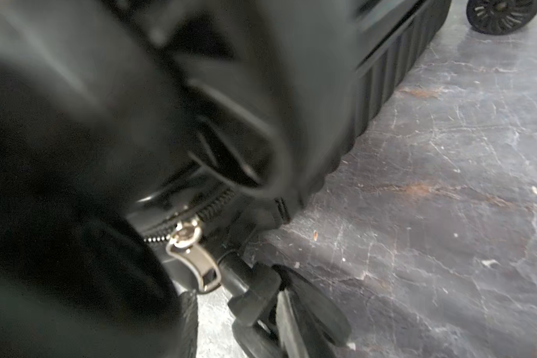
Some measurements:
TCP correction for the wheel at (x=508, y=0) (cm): right 24.7, up 10.5
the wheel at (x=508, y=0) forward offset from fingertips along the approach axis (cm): 21.8
